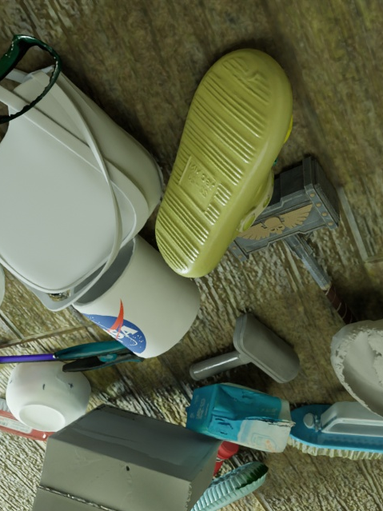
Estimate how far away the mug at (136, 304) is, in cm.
72.1
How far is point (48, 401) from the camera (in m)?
0.874
